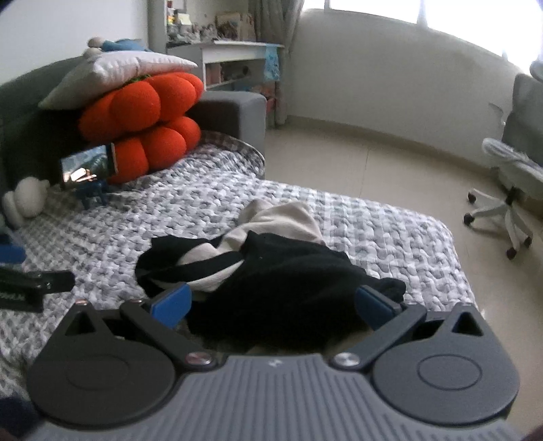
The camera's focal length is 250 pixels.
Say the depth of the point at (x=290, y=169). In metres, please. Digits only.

1.497

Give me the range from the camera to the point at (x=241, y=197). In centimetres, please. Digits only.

48.5

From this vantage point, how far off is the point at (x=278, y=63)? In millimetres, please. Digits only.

1742

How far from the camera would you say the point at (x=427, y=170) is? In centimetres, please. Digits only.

156.9

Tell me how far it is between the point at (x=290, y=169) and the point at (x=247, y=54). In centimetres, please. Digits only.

81.3

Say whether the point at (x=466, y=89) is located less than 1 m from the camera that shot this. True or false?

false

